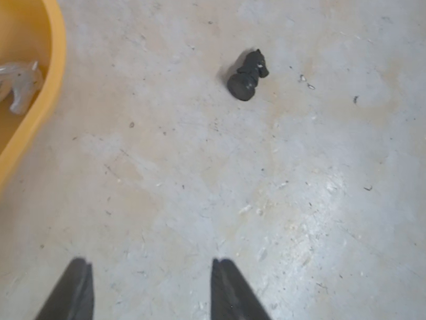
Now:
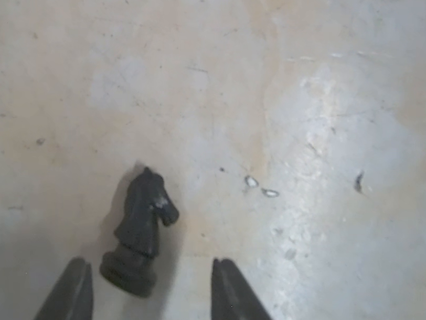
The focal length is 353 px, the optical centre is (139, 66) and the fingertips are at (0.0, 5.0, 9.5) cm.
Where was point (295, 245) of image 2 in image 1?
[317, 116]
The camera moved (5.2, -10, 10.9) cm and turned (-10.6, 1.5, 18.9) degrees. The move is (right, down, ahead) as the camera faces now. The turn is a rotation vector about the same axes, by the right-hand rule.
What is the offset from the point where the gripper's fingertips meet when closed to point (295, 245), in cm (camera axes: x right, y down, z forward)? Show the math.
Match in image 1: (317, 116)
Lens distortion: small
Without the rotation = (317, 116) rotated by (10.6, -1.5, -18.9) degrees = (303, -7)
Shift in y = -7 - 245 = -252 px
Pixels from centre = -7 - 66 = -73 px
Depth = (focal length * move down - pixels from centre * move ahead) / shift = (353 * (-10) - (-73) * 10.9) / (-252) = (-3530 - (-795.7)) / (-252) = -2734.3 / (-252) = 10.9 cm
Right of the camera ~ 4.8 cm
Down from the camera ~ 5.1 cm
Offset = (right, down, depth) - fingertips = (4.8, 5.1, 10.9) - (0.0, 5.0, 9.5) = (4.8, 0.1, 1.4) cm
If I closed now, would that point be between the fingertips? maybe
